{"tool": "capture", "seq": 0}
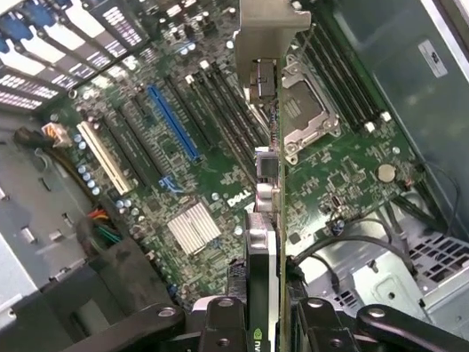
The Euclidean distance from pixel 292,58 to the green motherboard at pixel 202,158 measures 14.8 cm.
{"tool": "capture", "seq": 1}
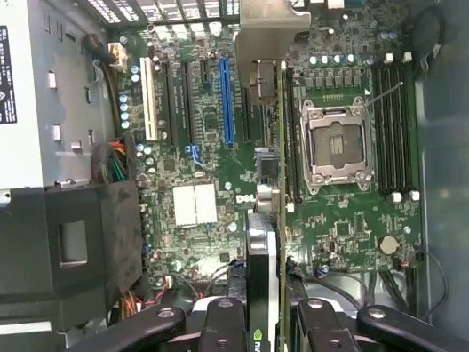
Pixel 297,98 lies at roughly 38.4 cm from the camera.
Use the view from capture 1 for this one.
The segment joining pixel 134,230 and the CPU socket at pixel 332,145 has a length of 22.8 cm.
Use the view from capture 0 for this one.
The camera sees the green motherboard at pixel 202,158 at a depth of 38.8 cm.
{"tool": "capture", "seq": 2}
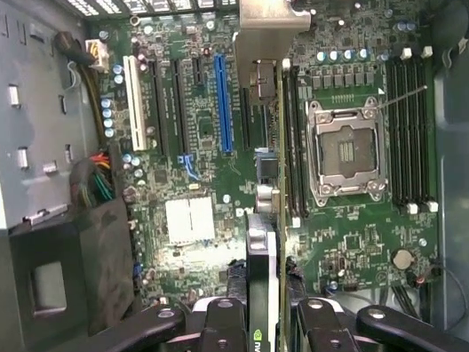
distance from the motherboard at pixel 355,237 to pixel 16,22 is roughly 33.9 cm
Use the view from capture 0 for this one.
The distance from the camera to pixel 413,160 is 38.5 cm.
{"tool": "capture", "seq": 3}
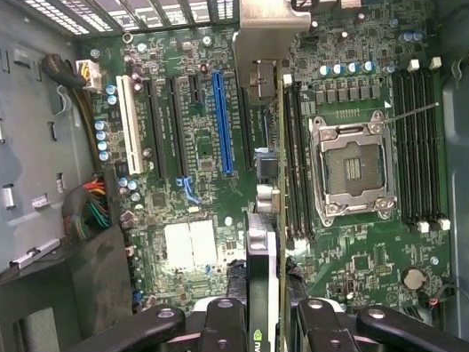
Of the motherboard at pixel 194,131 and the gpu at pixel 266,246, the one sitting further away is the motherboard.
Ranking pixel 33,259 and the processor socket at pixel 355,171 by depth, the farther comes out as the processor socket at pixel 355,171.
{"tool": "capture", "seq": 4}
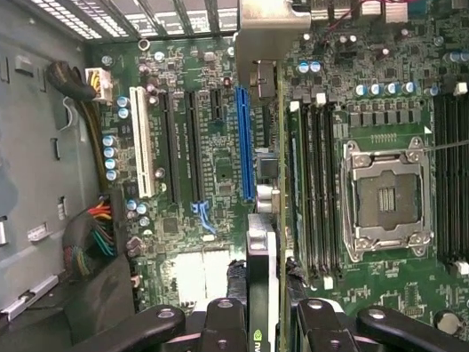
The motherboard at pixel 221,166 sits 29.5 cm from the camera.
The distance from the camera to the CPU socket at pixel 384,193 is 29.5 cm.
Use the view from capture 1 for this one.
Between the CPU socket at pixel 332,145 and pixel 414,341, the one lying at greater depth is the CPU socket at pixel 332,145.
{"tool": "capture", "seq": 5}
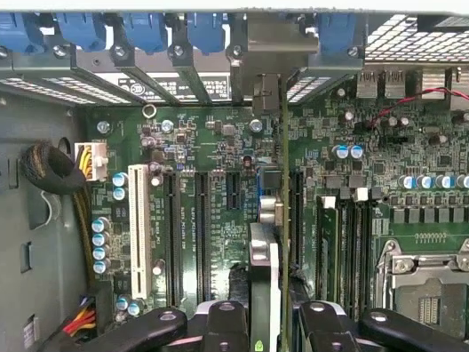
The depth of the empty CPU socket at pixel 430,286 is 24.1 cm.
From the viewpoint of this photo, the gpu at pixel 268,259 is 13.2 cm away.
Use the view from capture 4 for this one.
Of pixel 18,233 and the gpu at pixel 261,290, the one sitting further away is pixel 18,233.
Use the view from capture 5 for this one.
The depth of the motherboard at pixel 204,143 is 23.8 cm.
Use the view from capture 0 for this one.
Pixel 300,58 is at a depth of 38.1 cm.
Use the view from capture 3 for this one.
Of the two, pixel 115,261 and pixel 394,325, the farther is pixel 115,261.
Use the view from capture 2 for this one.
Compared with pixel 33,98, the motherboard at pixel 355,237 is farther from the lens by 11.3 cm.
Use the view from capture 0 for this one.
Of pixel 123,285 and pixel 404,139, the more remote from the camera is pixel 404,139.
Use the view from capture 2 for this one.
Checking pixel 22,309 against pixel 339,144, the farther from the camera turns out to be pixel 339,144.
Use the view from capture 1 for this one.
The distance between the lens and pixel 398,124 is 38.2 cm.
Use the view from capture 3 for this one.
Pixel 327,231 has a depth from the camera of 33.8 cm.
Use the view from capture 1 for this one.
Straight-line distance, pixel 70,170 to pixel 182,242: 15.3 cm.
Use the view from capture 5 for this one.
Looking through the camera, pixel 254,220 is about 24.1 cm away.
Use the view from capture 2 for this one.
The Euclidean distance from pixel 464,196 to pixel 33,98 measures 36.4 cm.
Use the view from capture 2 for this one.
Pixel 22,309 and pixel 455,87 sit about 38.0 cm from each other.
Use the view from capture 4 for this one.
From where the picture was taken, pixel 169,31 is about 27.4 cm away.
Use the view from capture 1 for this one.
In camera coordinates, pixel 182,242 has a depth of 39.3 cm.
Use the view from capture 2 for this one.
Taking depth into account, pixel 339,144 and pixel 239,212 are 12.1 cm apart.
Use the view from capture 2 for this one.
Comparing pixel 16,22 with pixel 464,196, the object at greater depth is pixel 464,196.
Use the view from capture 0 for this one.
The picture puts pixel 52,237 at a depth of 29.8 cm.
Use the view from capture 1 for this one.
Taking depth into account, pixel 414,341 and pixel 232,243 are 31.1 cm apart.
